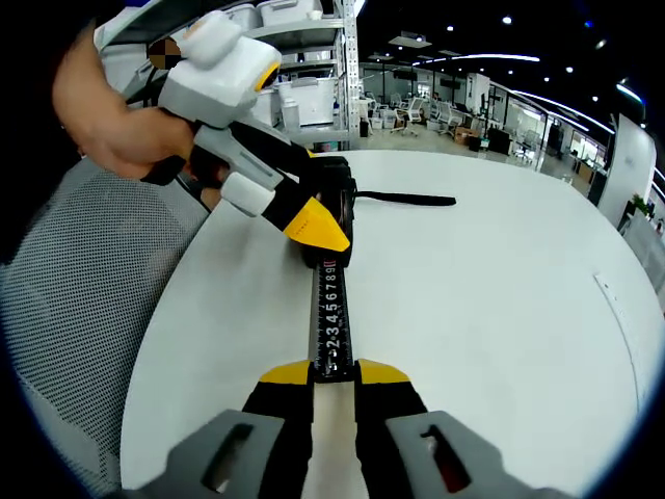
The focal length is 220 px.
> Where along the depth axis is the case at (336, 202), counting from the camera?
7.1 inches
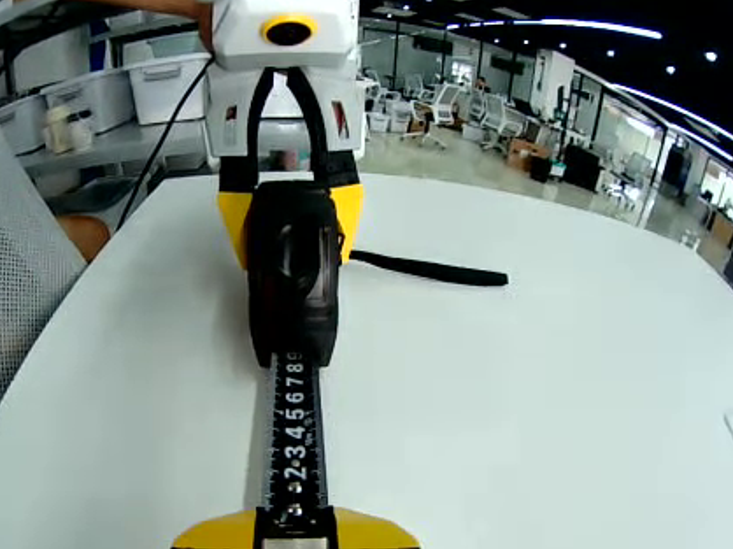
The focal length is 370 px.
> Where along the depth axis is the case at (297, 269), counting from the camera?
6.9 inches
